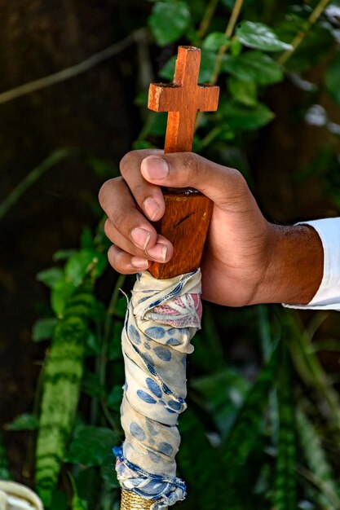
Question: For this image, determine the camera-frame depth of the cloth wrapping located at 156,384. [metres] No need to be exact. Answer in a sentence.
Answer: The cloth wrapping located at 156,384 appears at a camera distance of 0.71 metres.

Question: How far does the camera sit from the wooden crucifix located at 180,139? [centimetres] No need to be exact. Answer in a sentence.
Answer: Measured from the camera, the wooden crucifix located at 180,139 is 70 centimetres away.

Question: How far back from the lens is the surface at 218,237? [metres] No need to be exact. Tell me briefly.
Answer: The surface at 218,237 sits 0.78 metres from the camera.

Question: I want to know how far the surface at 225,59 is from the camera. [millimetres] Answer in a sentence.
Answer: The estimated depth of the surface at 225,59 from the camera is 1028 millimetres.

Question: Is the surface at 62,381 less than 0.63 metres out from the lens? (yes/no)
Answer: No

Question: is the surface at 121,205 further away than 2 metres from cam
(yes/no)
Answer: No

